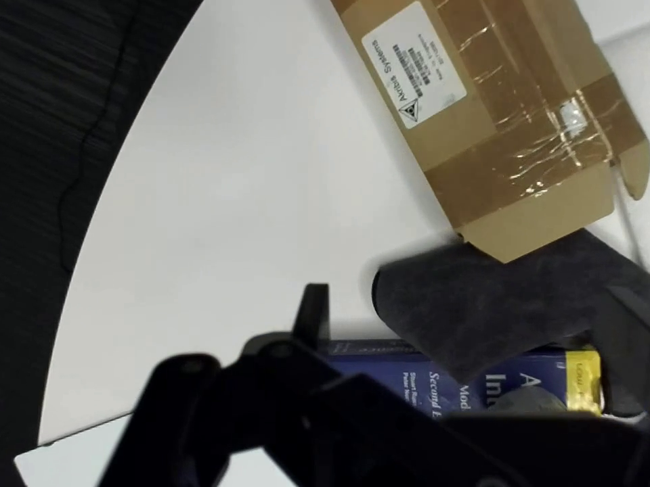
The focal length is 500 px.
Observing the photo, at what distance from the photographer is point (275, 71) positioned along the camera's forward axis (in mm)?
440

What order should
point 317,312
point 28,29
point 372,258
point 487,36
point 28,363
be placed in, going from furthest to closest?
point 28,363, point 28,29, point 372,258, point 487,36, point 317,312

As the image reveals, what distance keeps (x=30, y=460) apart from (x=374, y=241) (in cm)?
45.6

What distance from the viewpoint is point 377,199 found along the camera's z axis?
427 mm

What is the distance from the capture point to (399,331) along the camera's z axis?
393 mm

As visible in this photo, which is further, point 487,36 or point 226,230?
point 226,230

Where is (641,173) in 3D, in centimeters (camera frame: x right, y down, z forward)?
(21.7, -4.8, 32.4)

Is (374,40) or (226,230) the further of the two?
(226,230)

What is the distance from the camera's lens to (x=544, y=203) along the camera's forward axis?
34.2 cm

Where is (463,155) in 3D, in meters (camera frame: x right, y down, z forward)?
(0.101, -0.065, 0.357)

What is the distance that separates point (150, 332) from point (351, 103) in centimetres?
29.5

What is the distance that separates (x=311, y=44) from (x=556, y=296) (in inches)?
11.32

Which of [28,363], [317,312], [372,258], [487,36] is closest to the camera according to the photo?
[317,312]

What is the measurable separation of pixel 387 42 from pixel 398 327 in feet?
0.72

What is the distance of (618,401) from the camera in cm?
35.7

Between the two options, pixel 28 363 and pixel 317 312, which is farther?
pixel 28 363

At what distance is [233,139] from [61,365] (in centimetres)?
30.6

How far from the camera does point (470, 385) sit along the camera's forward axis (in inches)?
14.91

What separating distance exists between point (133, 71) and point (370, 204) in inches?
43.98

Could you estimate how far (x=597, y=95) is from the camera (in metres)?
0.33

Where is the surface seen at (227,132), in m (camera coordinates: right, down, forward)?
(-0.088, -0.101, 0.459)

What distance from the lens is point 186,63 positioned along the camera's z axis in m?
0.46

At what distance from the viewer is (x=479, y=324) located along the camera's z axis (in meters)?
0.36
